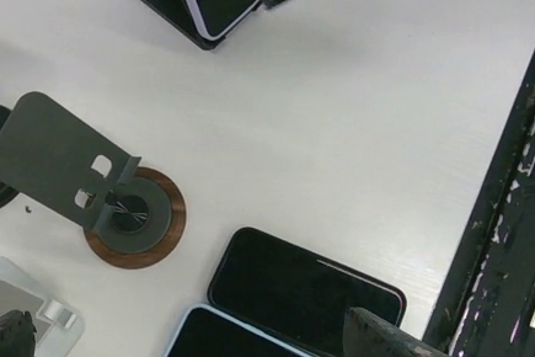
Only counting the approach direction, the phone stand at x=55, y=159 is forward of the fingertip plane by 214mm.
The sideways correction needed to align the end effector with the phone stand at x=55, y=159 is 95mm to the left.
